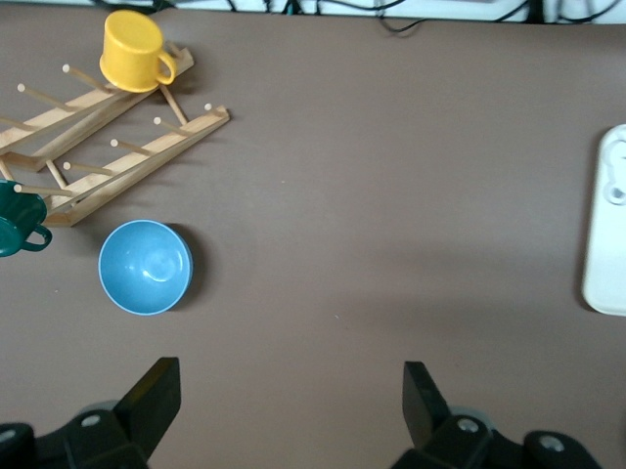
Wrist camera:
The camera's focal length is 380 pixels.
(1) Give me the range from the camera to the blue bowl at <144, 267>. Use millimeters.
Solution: 564 millimeters
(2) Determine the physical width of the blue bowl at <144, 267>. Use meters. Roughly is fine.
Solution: 0.13 meters
